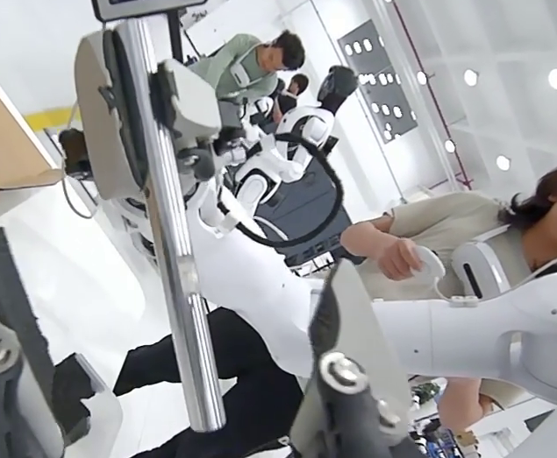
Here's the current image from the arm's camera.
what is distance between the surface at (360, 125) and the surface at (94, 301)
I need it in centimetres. 660.6 centimetres
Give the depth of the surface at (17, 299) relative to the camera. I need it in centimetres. 8.6 centimetres
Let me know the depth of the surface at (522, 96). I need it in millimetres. 5906 millimetres
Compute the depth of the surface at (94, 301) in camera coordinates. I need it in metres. 0.539 metres
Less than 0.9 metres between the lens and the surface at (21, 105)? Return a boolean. false
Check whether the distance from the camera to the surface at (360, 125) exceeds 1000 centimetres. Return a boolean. false
